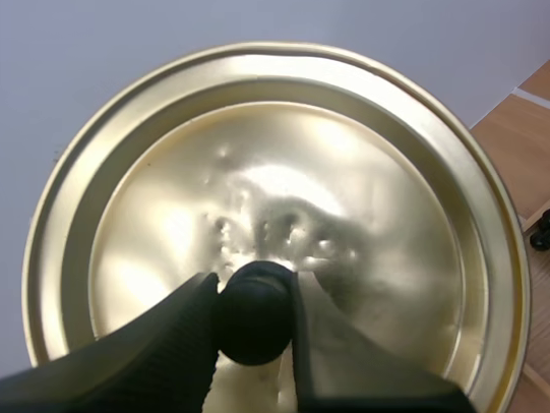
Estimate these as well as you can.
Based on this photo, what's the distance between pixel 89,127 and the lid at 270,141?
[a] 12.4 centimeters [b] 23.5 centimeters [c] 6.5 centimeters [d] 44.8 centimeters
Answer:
c
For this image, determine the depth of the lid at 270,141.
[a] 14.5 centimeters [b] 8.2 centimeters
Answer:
a
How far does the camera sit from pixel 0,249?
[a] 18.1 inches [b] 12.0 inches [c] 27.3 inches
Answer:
b
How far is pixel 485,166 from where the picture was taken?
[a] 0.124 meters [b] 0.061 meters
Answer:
a
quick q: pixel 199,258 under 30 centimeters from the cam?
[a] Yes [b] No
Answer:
a
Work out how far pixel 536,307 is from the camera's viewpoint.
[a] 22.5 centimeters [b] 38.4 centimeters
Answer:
b
